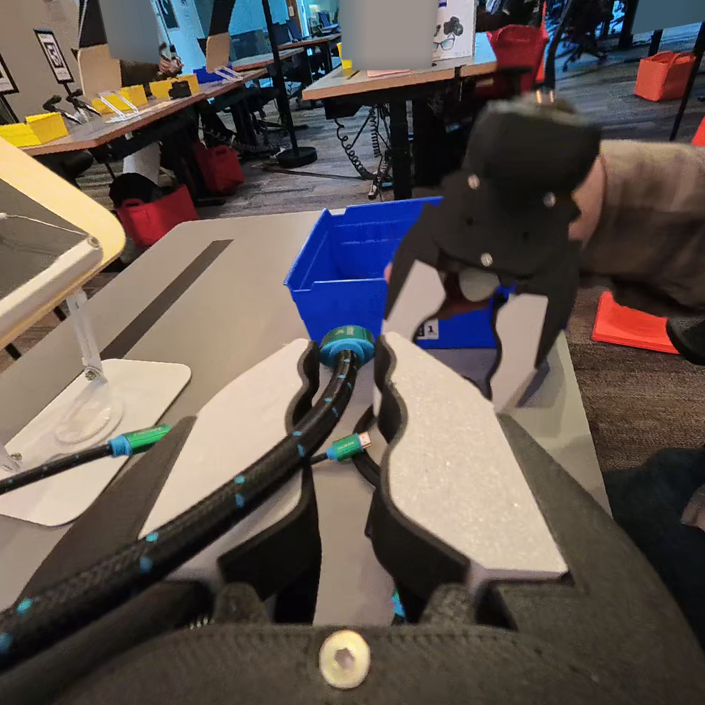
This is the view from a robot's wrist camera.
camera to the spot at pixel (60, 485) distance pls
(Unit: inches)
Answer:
I'd estimate 15.8 inches.
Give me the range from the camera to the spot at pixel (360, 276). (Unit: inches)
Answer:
Its depth is about 25.5 inches.
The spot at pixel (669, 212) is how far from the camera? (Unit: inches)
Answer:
The camera is 11.0 inches from the spot at pixel (669, 212).
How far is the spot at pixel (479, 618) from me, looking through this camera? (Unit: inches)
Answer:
Approximately 2.4 inches.
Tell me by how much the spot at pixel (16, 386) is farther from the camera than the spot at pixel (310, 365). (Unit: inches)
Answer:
The spot at pixel (16, 386) is farther by 17.4 inches.
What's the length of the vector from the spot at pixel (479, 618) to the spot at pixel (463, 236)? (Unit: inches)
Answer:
The distance is about 8.3 inches.
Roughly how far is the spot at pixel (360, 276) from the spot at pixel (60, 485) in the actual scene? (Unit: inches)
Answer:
About 18.4 inches, straight-line.
